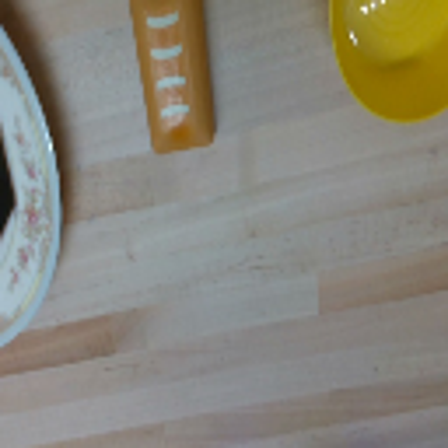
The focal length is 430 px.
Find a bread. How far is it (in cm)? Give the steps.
Location: (173, 71)
Edges: (141, 78), (207, 68)
Apparent span = √((207 − 141)² + (78 − 68)²) = 67 px
Actual span ≈ 4.7 cm
Distance from the camera = focal length × actual span ÷ apparent span = 430 × 4.7 ÷ 67 = 30.2 cm
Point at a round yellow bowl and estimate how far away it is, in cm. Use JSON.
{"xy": [400, 54], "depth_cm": 32.6}
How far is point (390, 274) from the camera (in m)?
0.394
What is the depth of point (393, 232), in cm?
38.0
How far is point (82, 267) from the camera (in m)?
0.394
